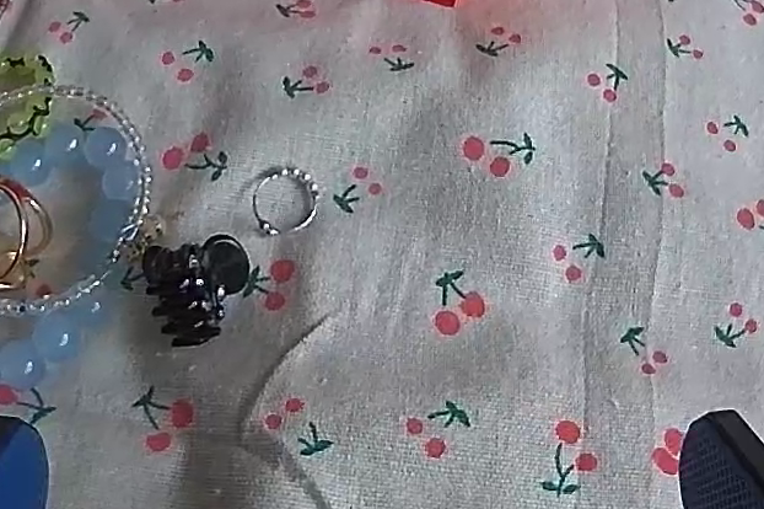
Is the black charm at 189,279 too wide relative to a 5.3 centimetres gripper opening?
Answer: no
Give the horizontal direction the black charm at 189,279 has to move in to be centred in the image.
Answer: right
